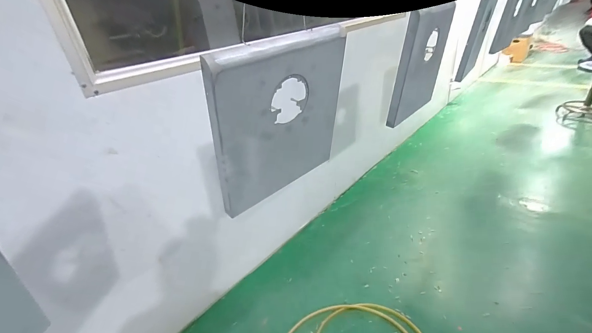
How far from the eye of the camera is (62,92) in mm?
757

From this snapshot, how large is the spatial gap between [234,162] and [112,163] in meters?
0.57

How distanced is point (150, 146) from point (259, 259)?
2.443 ft

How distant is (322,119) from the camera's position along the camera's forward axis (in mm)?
685

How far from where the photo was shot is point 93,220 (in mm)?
869

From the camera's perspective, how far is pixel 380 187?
194.7 cm

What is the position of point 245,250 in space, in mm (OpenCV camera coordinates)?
(-232, 384, 1318)

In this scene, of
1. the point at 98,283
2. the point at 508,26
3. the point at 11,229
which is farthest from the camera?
the point at 508,26

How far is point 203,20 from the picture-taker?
2.08 m

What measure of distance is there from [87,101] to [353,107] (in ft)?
4.24

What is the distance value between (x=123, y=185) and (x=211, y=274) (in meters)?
0.53

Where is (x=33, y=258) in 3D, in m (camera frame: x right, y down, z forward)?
(-0.687, 0.240, 0.755)

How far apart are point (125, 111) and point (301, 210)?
0.98m

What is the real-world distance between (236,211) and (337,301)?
0.86 metres

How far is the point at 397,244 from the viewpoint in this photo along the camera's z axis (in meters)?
1.52

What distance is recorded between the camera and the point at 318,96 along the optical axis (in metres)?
0.63

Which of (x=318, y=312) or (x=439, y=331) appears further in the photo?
(x=318, y=312)

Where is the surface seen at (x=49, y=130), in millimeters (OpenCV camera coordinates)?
(-643, -95, 751)

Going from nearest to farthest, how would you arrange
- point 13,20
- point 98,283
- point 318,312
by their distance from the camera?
point 13,20, point 98,283, point 318,312

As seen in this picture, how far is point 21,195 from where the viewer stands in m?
0.72

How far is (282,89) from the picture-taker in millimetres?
544

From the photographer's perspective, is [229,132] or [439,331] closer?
[229,132]

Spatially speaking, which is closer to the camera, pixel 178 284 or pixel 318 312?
pixel 178 284
